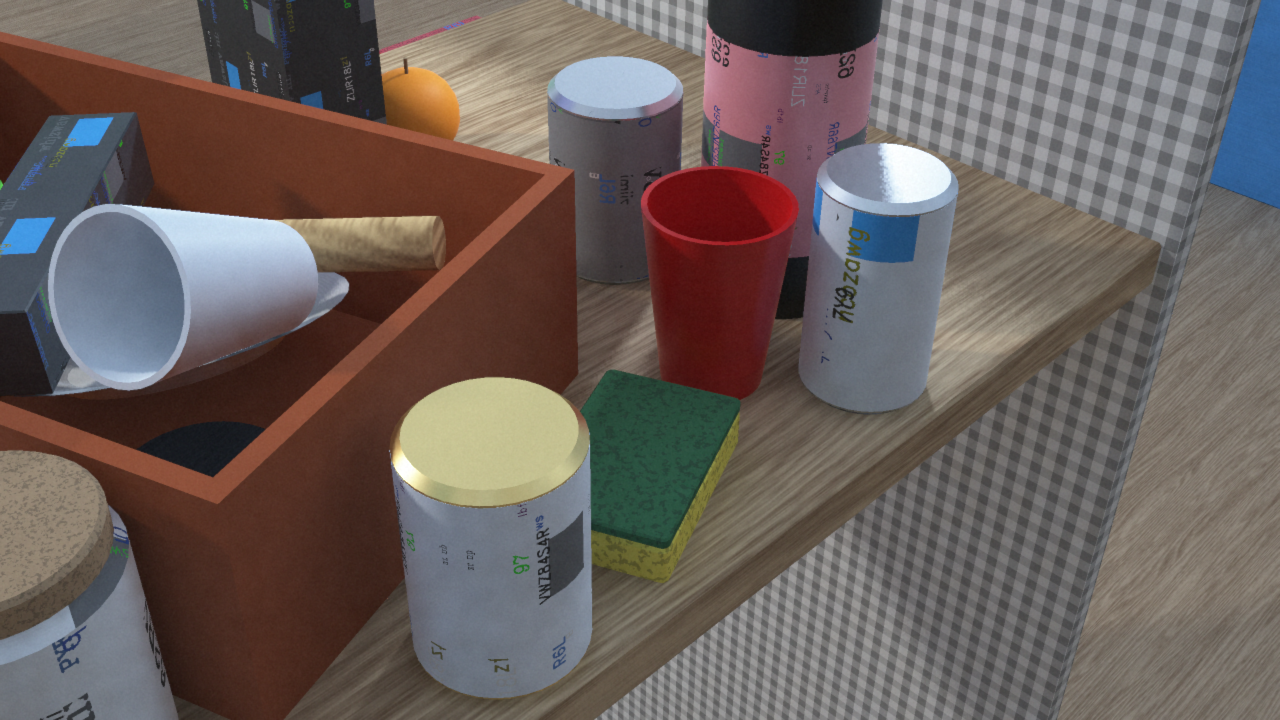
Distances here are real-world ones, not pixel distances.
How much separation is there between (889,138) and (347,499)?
1.748 ft

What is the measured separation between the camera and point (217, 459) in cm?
61.6

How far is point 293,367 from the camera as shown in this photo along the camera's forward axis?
0.730 m

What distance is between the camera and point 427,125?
34.71 inches

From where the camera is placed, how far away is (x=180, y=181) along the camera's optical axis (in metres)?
0.771

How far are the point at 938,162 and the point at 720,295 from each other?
0.399 ft

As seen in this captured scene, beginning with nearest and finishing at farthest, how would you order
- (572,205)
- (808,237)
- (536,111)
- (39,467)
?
(39,467), (572,205), (808,237), (536,111)

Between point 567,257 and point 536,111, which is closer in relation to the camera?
point 567,257

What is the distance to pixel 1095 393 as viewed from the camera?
3.042ft

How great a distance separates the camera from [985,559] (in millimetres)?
1066

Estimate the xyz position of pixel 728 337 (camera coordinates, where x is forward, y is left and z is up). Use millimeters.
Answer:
(683, -43, 11)

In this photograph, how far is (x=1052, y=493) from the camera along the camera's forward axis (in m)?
0.990

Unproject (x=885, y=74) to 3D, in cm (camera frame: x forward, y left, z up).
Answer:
(94.0, -16.4, 19.1)

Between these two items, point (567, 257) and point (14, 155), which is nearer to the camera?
point (567, 257)

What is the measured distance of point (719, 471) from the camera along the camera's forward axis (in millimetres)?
660

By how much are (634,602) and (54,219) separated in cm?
31.1

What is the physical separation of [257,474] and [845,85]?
363 mm

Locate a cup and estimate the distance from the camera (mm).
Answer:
[142, 293], 592 mm
